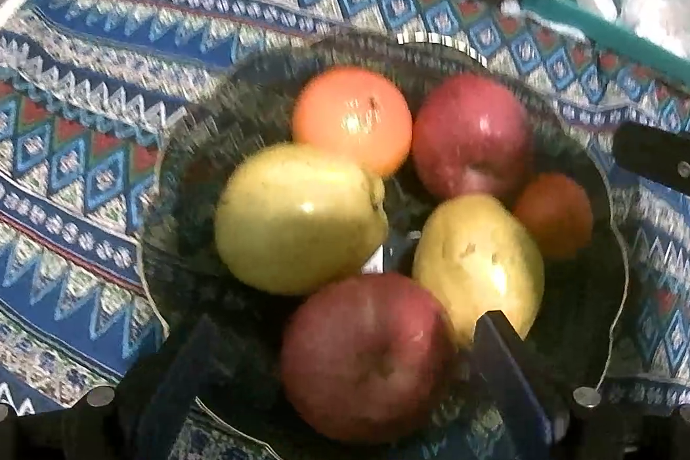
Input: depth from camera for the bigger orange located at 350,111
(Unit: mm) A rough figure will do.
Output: 194
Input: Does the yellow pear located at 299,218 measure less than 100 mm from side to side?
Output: Yes
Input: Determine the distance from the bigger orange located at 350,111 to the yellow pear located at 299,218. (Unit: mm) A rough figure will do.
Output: 66
